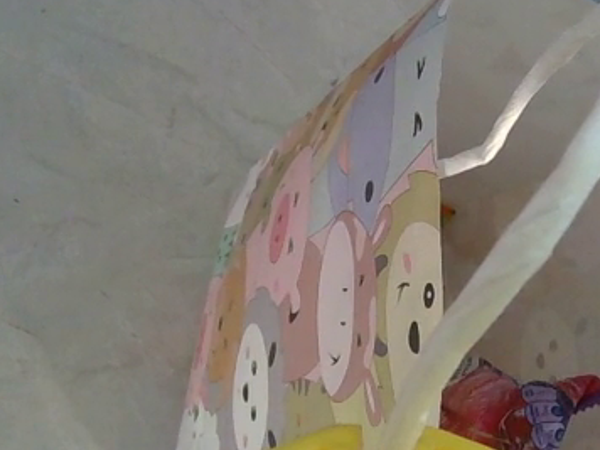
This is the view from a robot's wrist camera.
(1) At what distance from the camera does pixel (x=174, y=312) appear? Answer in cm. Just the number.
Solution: 38.5
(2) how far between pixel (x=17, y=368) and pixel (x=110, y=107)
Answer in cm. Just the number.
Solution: 14.9
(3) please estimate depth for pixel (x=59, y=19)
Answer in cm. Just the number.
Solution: 38.9
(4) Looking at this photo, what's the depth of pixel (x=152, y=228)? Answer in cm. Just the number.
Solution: 38.8
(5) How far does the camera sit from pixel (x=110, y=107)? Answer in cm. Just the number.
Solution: 39.2
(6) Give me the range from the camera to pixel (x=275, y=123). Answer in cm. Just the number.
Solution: 42.7
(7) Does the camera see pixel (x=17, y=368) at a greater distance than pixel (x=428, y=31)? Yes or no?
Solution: Yes.
